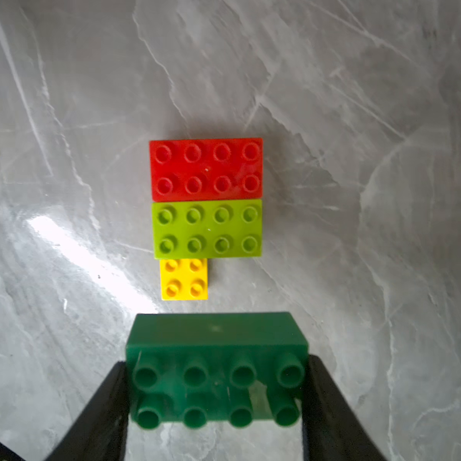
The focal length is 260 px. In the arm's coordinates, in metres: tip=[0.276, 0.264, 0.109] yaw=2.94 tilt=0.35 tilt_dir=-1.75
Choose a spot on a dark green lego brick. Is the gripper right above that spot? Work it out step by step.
Dark green lego brick: at (213, 367)
Going straight down, the gripper lands at: (199, 377)
Error right in the picture ~ 0.004 m
Error up in the picture ~ 0.008 m
Picture right, in the arm's axes = (cos(yaw), sin(yaw)) = (cos(2.94), sin(2.94)) = (-0.980, 0.200)
Picture up, in the arm's axes = (-sin(yaw), cos(yaw)) = (-0.200, -0.980)
Move = error right * picture right + error up * picture up = 0.004 * (-0.980, 0.200) + 0.008 * (-0.200, -0.980) = (-0.006, -0.007) m
Goal = tip + move = (0.276, 0.264) + (-0.006, -0.007) = (0.270, 0.257) m
Length of the move = sqrt((-0.006)**2 + (-0.007)**2) = 0.009 m
Lined up (within 0.02 m)? 0.009 < 0.02, so yes
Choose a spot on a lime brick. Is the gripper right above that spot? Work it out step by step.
Lime brick: at (213, 228)
Going straight down, the gripper lands at: (199, 377)
Error right in the picture ~ 0.007 m
Error up in the picture ~ 0.045 m
Picture right, in the arm's axes = (cos(yaw), sin(yaw)) = (cos(2.94), sin(2.94)) = (-0.980, 0.200)
Picture up, in the arm's axes = (-sin(yaw), cos(yaw)) = (-0.200, -0.980)
Move = error right * picture right + error up * picture up = 0.007 * (-0.980, 0.200) + 0.045 * (-0.200, -0.980) = (-0.016, -0.043) m
Goal = tip + move = (0.276, 0.264) + (-0.016, -0.043) = (0.260, 0.221) m
Length of the move = sqrt((-0.016)**2 + (-0.043)**2) = 0.046 m
Lined up (within 0.02 m)? 0.046 >= 0.02, so no
